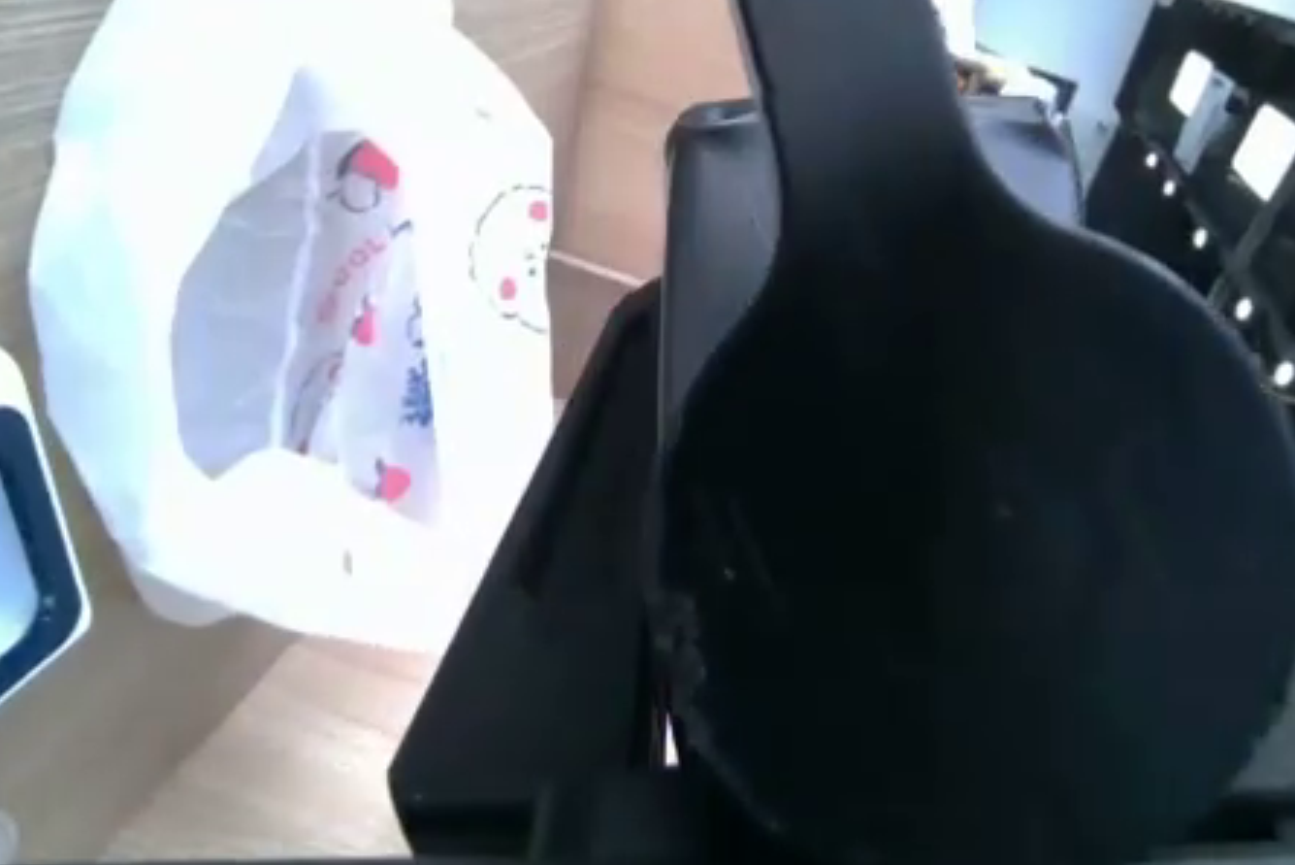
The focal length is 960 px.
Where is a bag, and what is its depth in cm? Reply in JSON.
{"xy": [298, 216], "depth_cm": 47.2}
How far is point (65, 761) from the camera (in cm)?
42.7
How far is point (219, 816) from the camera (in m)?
0.49
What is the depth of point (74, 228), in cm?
31.0
